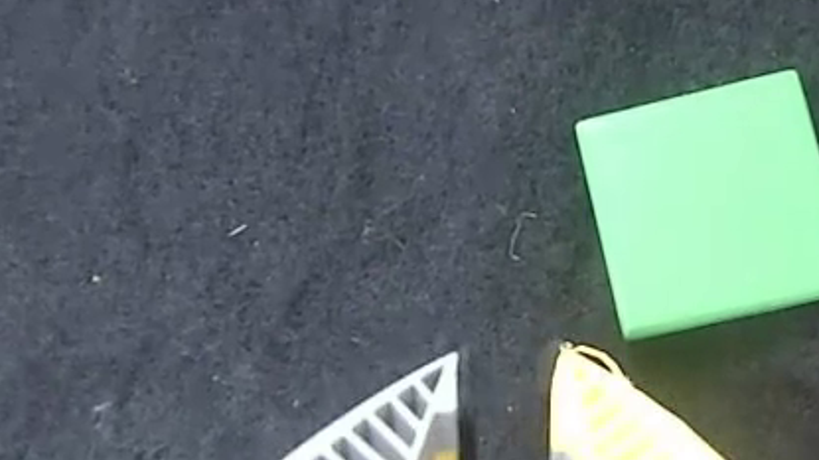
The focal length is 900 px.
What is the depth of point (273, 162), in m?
0.156
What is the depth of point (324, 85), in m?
0.158
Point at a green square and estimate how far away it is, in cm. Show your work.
Position in the image: (713, 200)
Edge pixels: (688, 94), (741, 317)
Span in pixels = √((741 - 688)² + (317 - 94)²) = 229 px
True span ≈ 3.5 cm
Depth = focal length × true span / span in pixels = 900 × 3.5 / 229 = 13.8 cm
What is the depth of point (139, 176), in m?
0.160
